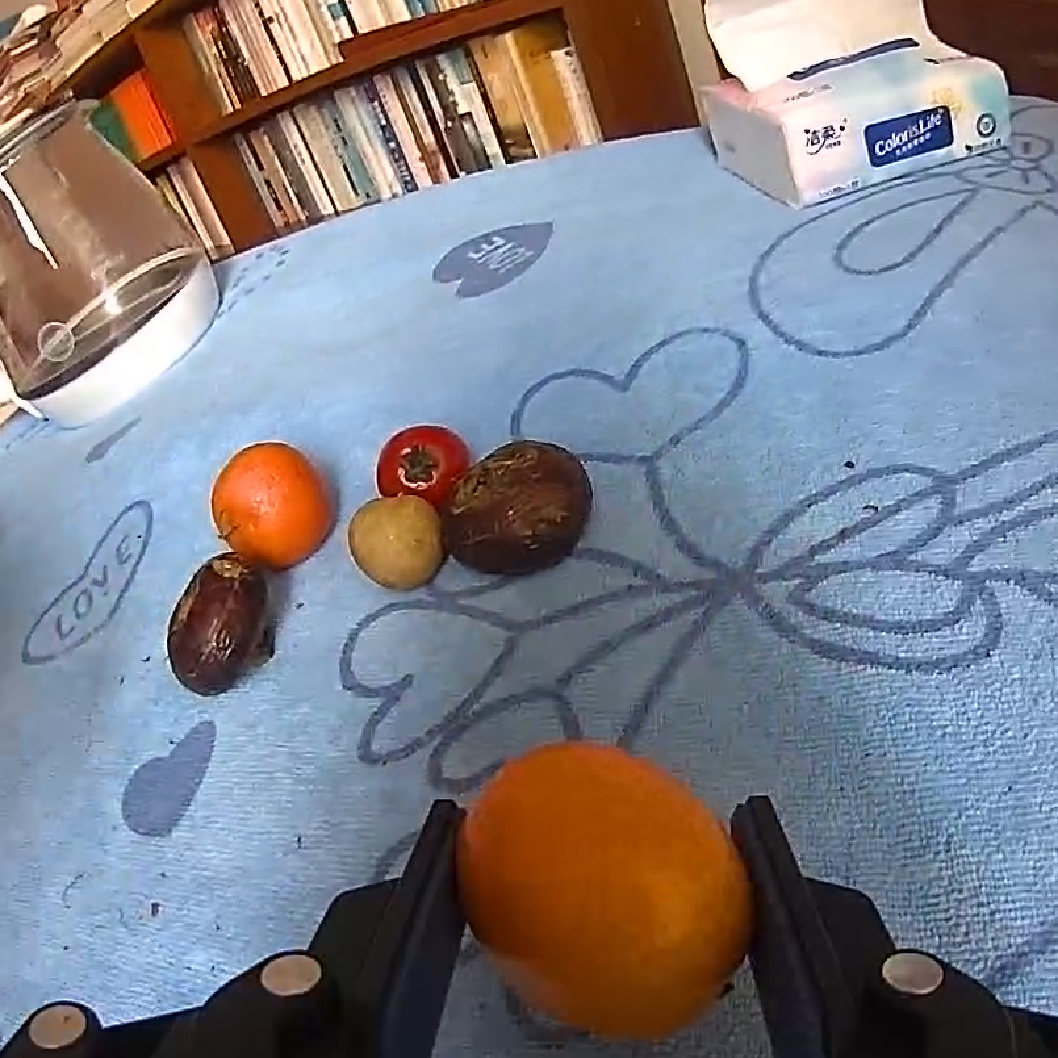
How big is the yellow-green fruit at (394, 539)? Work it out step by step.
Physical span: about 2.5 cm
Endpoints: (391, 498), (399, 590)
Span in the image = sqrt((399 - 391)^2 + (590 - 498)^2) = 92 px
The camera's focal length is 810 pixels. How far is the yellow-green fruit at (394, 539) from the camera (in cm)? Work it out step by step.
Distance = focal length * physical span / span in the image = 810 * 2.5 / 92 = 22.0 cm
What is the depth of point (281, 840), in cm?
17.5
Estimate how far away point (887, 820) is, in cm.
14.0
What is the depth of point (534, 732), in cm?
17.5
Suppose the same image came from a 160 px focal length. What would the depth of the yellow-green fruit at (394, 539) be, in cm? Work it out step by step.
Distance = focal length * physical span / span in the image = 160 * 2.5 / 92 = 4.3 cm
